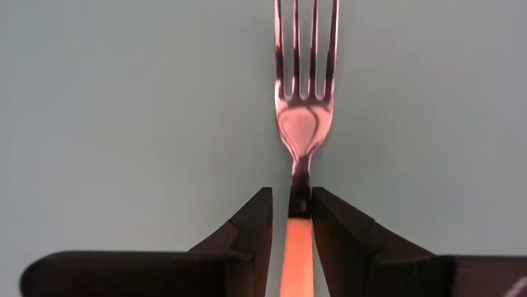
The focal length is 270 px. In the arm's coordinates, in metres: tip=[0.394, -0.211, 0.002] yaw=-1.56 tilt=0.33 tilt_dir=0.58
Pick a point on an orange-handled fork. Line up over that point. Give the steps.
Orange-handled fork: at (305, 111)
Going straight down, the gripper lands at: (290, 197)
Gap right in the picture ~ 0.005 m
Gap up in the picture ~ 0.035 m
Picture right, in the arm's axes = (cos(yaw), sin(yaw)) = (cos(-1.56), sin(-1.56)) = (0.011, -1.000)
Picture up, in the arm's axes = (-sin(yaw), cos(yaw)) = (1.000, 0.011)
Move = gap right * picture right + gap up * picture up = 0.005 * (0.011, -1.000) + 0.035 * (1.000, 0.011) = (0.035, -0.005) m
New position = tip + move = (0.394, -0.211) + (0.035, -0.005) = (0.429, -0.216) m
Distance to move = sqrt(0.035**2 + (-0.005)**2) = 0.035 m
Already lined up (within 0.02 m)? 0.035 >= 0.02, so no
